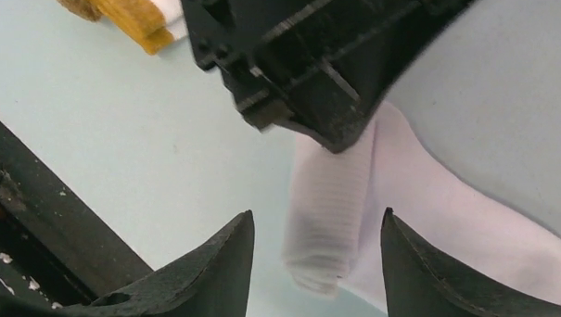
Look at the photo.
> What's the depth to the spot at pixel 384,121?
In camera coordinates, the spot at pixel 384,121 has a depth of 0.209m.
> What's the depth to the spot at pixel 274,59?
In camera coordinates, the spot at pixel 274,59 has a depth of 0.083m.
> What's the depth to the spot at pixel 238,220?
In camera coordinates, the spot at pixel 238,220 has a depth of 0.139m.
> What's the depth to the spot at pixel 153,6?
In camera coordinates, the spot at pixel 153,6 has a depth of 0.193m.
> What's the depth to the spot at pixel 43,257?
In camera coordinates, the spot at pixel 43,257 has a depth of 0.215m.
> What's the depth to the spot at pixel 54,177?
In camera coordinates, the spot at pixel 54,177 has a depth of 0.220m.
